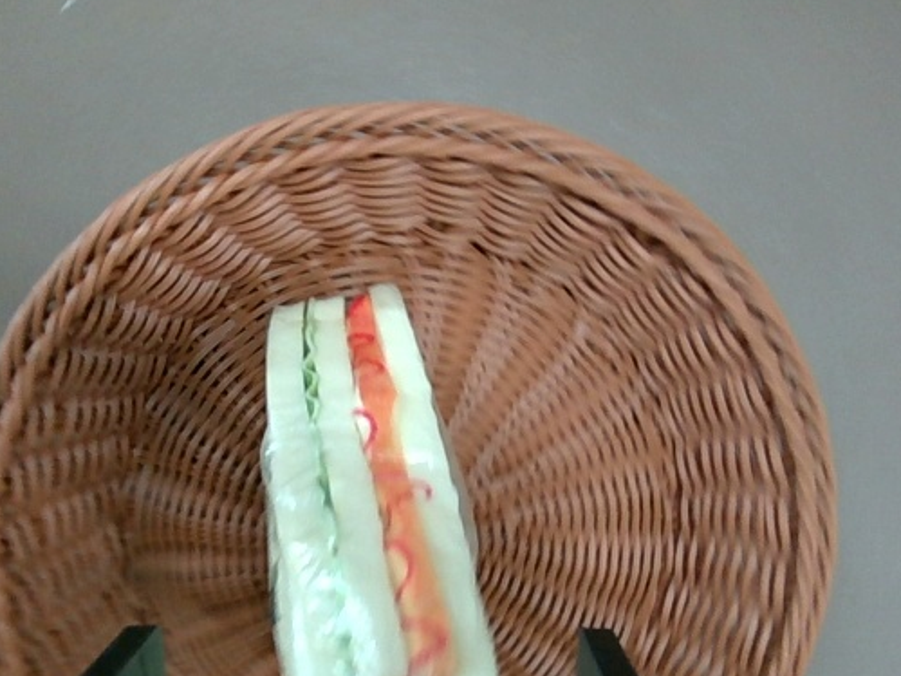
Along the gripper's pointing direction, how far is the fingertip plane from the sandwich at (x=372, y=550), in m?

Approx. 0.021 meters.

